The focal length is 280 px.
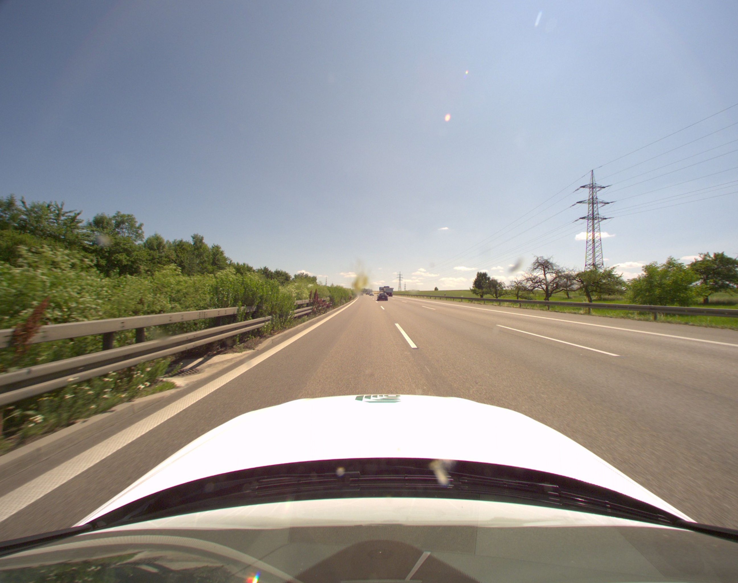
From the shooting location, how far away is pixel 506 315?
16.6 meters

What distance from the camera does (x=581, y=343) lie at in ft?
25.2

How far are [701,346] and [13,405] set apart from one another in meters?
12.8

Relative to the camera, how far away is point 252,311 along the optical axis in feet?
29.1

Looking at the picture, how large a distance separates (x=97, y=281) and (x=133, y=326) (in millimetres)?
1569

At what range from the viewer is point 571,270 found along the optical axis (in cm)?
3997

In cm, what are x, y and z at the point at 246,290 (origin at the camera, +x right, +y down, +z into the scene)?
(-389, 3, 846)

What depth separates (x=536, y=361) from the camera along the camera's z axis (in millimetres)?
5811

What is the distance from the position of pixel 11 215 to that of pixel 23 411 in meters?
35.5

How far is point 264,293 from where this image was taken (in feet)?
31.1

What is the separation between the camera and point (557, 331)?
9.94 m

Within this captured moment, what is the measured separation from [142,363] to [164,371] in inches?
17.8

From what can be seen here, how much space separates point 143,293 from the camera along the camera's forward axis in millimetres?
5289

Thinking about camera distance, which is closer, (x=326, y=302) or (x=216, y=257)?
(x=326, y=302)

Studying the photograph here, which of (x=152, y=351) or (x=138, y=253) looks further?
(x=138, y=253)

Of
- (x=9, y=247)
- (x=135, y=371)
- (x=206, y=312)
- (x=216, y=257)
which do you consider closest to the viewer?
(x=135, y=371)

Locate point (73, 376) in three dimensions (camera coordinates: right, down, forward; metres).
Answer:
(-3.73, 1.06, 3.42)

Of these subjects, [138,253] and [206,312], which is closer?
[206,312]

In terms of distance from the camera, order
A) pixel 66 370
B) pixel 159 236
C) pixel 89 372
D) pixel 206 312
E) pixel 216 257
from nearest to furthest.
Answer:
1. pixel 66 370
2. pixel 89 372
3. pixel 206 312
4. pixel 159 236
5. pixel 216 257

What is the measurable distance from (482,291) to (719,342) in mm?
62373

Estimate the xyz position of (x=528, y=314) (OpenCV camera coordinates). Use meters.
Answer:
(9.44, 1.50, 16.86)

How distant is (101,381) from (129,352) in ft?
1.63

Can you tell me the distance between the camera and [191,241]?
168 feet
